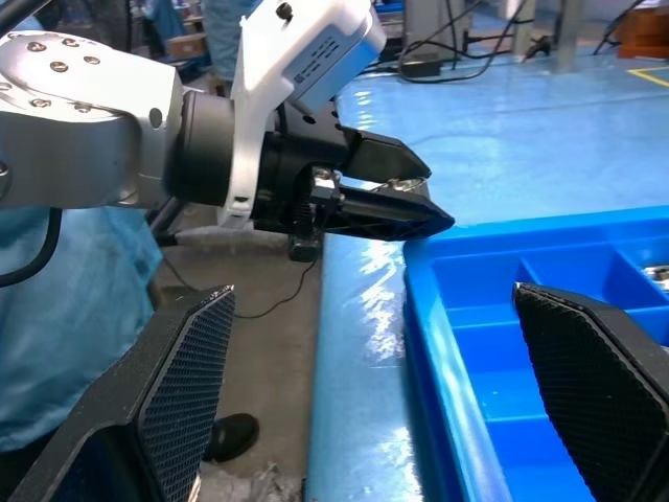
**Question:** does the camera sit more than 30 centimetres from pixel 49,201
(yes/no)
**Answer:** No.

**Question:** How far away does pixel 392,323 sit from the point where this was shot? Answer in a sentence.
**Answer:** Pixel 392,323 lies at roughly 24.8 centimetres from the camera.

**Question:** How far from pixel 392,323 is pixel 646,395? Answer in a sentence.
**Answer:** The segment joining pixel 646,395 and pixel 392,323 has a length of 18.8 centimetres.

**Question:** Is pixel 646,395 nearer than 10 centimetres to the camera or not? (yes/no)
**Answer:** Yes.

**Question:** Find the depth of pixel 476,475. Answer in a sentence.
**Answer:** The distance from the camera to pixel 476,475 comes out to 12.6 centimetres.

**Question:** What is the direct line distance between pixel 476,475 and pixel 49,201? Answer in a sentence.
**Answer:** From pixel 476,475 to pixel 49,201 it is 17.1 centimetres.

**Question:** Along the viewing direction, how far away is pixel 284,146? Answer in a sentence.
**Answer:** Seen from the camera, pixel 284,146 lies at a depth of 17.0 centimetres.

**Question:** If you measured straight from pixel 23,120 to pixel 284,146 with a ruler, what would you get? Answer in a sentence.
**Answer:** The real-world distance between pixel 23,120 and pixel 284,146 is approximately 8.8 centimetres.

